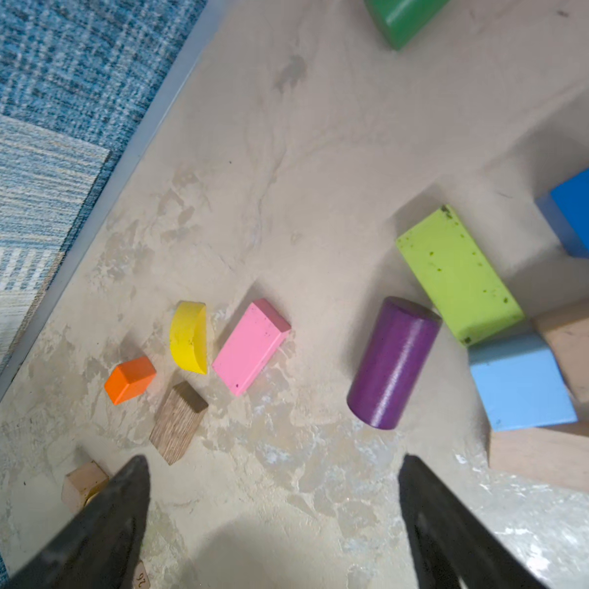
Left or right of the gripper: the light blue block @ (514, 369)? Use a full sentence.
To grasp the light blue block @ (514, 369), the jaws have to slide right.
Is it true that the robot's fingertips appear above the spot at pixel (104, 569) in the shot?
Yes.
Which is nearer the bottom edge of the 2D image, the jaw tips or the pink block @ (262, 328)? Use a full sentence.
The jaw tips are closer to the bottom edge than the pink block @ (262, 328).
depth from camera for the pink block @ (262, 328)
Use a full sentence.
Seen from the camera, the pink block @ (262, 328) lies at a depth of 21.6 centimetres.
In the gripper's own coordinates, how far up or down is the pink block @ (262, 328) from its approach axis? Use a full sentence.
The gripper's vertical error to the pink block @ (262, 328), expressed in its own frame, is 2.8 centimetres down.
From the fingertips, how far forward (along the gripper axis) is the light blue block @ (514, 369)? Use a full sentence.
The gripper's remaining advance to be level with the light blue block @ (514, 369) is 4.8 centimetres.
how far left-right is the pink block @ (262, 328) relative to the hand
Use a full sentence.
The arm's lateral step to align the jaws with the pink block @ (262, 328) is 1.0 centimetres left.
